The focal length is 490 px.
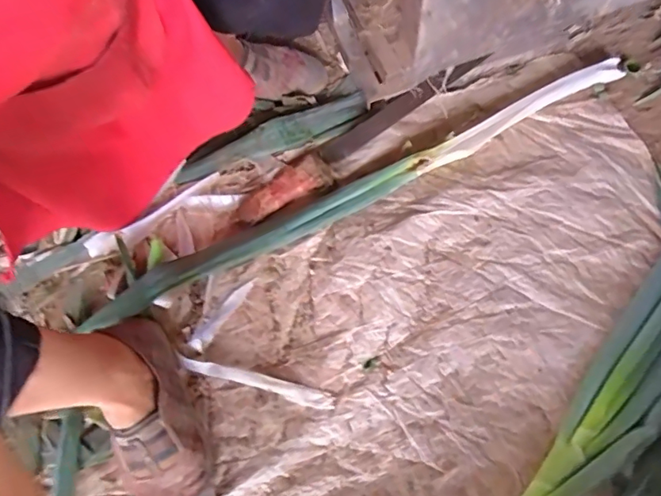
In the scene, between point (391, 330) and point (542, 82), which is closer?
point (391, 330)

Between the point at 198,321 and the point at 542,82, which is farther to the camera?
the point at 542,82

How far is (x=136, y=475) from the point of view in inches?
19.19

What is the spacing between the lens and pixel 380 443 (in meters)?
0.529

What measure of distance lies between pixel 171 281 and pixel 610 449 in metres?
0.492

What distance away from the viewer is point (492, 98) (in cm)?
71.1

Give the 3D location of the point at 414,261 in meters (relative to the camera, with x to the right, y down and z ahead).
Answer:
(0.104, 0.017, 0.608)

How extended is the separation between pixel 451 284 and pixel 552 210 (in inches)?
6.71

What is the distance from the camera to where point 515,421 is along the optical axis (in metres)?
0.531

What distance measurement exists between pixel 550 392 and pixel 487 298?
12.1 centimetres

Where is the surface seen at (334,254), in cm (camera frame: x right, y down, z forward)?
(0.4, 0.8, 61.6)

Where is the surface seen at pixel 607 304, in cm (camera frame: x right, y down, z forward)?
(32.6, 6.7, 58.2)

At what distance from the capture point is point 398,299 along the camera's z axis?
0.588 metres

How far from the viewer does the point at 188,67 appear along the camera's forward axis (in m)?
0.483

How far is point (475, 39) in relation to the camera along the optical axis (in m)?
0.481

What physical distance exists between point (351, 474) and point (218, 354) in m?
0.199

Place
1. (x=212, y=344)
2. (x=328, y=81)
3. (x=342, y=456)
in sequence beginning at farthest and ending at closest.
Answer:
(x=328, y=81)
(x=212, y=344)
(x=342, y=456)

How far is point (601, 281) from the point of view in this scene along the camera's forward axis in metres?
0.594

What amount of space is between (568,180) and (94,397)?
1.988 ft

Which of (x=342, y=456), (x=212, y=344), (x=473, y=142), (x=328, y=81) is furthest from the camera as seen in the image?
(x=328, y=81)

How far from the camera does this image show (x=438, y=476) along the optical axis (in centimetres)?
50.9

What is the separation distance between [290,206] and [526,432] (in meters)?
0.373

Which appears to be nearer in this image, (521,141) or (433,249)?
(433,249)
